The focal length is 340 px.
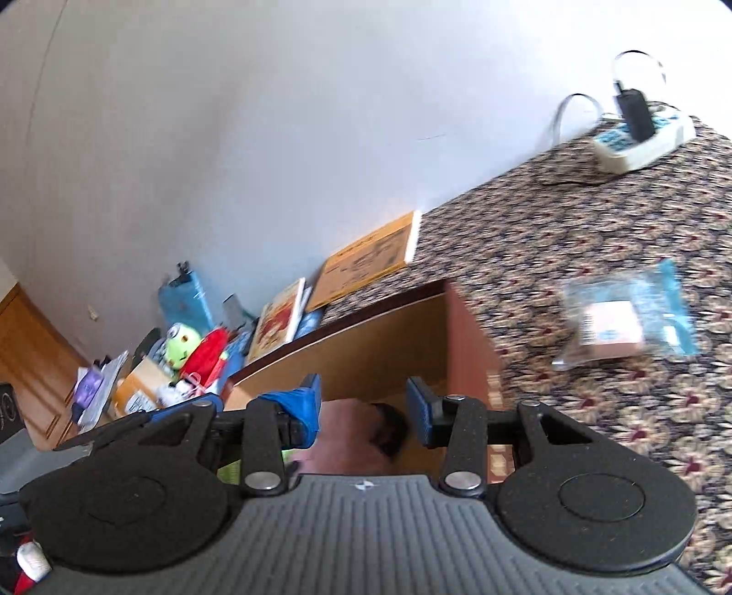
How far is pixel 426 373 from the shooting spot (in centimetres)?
33.6

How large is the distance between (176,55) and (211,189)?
35.7 cm

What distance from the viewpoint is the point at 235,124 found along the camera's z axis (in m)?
0.63

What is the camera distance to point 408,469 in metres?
0.28

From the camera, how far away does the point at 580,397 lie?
22.3cm

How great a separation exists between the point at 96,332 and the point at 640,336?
217.0cm

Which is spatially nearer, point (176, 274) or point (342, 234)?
point (342, 234)

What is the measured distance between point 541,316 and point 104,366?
1.46 meters

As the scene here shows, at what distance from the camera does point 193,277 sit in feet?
2.97

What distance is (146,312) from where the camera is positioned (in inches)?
46.26

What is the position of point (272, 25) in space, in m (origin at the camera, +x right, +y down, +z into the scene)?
(-0.179, -0.515, 0.472)

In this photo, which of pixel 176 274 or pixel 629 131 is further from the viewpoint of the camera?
pixel 176 274

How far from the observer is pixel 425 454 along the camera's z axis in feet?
0.92

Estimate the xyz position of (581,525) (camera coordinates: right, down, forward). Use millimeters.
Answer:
(35, 37, 39)

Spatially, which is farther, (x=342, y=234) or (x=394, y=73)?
(x=342, y=234)

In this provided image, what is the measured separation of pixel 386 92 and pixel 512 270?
0.40 metres

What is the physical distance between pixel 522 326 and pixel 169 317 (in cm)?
107.9

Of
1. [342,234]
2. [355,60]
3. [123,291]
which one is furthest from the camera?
[123,291]

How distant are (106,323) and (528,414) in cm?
188.9

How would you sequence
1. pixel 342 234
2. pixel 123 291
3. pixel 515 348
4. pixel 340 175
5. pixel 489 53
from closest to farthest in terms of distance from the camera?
pixel 515 348
pixel 489 53
pixel 340 175
pixel 342 234
pixel 123 291

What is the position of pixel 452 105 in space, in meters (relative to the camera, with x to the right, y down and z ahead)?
(0.152, -0.345, 0.529)

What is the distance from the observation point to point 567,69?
42.0 cm

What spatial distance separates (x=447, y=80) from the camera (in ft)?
1.64
